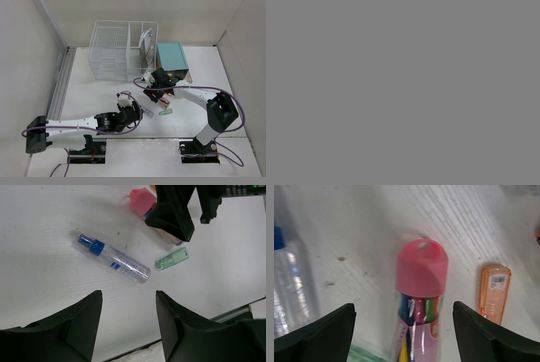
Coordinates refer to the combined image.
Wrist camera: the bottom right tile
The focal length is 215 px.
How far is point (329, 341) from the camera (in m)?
0.103
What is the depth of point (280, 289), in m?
0.168
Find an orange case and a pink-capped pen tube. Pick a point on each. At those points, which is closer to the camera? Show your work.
Orange case: pixel (494, 292), depth ≈ 20.2 cm
Pink-capped pen tube: pixel (418, 310), depth ≈ 17.3 cm
Depths: 17.3 < 20.2
Answer: pink-capped pen tube
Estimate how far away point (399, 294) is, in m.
0.176
